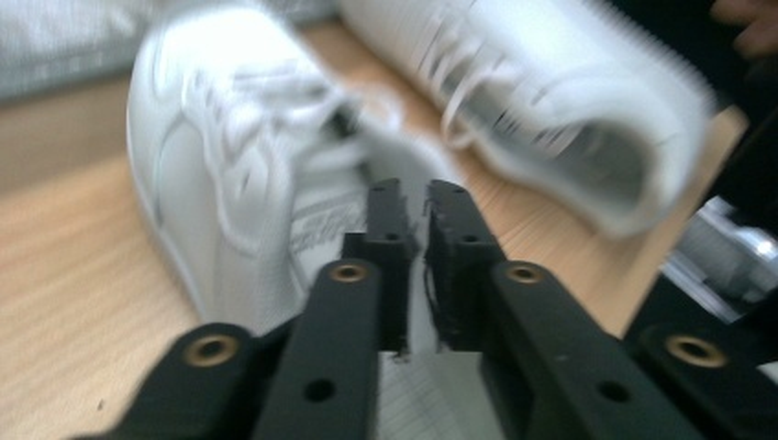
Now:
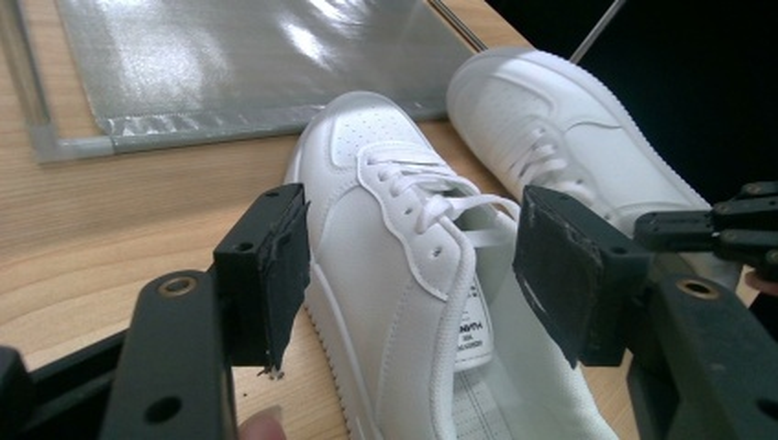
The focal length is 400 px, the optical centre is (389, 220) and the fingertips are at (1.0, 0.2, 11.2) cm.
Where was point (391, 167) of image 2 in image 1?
[222, 84]
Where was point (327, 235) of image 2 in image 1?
[157, 191]
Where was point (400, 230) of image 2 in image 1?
[218, 164]
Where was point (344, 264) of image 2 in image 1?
[183, 220]
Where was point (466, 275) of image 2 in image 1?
[274, 211]
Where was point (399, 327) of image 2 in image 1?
[220, 300]
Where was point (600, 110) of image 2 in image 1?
out of view
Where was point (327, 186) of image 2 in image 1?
[151, 125]
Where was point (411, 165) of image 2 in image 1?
[258, 78]
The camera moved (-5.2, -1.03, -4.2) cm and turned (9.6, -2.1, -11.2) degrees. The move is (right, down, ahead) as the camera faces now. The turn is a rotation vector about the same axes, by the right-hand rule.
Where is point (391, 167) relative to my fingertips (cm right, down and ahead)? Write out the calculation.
Same point in image 1: (222, 84)
Lens distortion: small
Without the rotation = (222, 84) rotated by (-9.6, 2.1, 11.2) degrees = (268, 130)
Parallax in x = 268 - 391 = -123 px
Pixels from centre = 268 - 389 = -121 px
Depth = (focal length · move right - pixels from centre · move ahead) / parallax = (400 · (-5.2) - (-121) · (-4.2)) / (-123) = (-2080 - 508.2) / (-123) = -2588.2 / (-123) = 21.0 cm
Right of the camera = (x - centre x) · depth / focal length = (391 - 389) · 21.0 / 400 = 0.1 cm
Down from the camera = (y - centre y) · depth / focal length = (167 - 220) · 21.0 / 400 = -2.8 cm
Offset = (right, down, depth) - fingertips = (0.1, -2.8, 21.0) - (1.0, 0.2, 11.2) = (-0.9, -3.0, 9.8) cm
Between the fingers? no
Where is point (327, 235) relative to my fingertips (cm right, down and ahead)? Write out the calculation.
Same point in image 1: (157, 191)
Lens distortion: small
Without the rotation = (157, 191) rotated by (-9.6, 2.1, 11.2) degrees = (181, 216)
Parallax in x = 181 - 327 = -146 px
Pixels from centre = 181 - 389 = -208 px
Depth = (focal length · move right - pixels from centre · move ahead) / parallax = (400 · (-5.2) - (-208) · (-4.2)) / (-146) = (-2080 - 873.6) / (-146) = -2953.6 / (-146) = 20.2 cm
Right of the camera = (x - centre x) · depth / focal length = (327 - 389) · 20.2 / 400 = -3.1 cm
Down from the camera = (y - centre y) · depth / focal length = (235 - 220) · 20.2 / 400 = 0.8 cm
Offset = (right, down, depth) - fingertips = (-3.1, 0.8, 20.2) - (1.0, 0.2, 11.2) = (-4.1, 0.6, 9.0) cm
Between the fingers? no
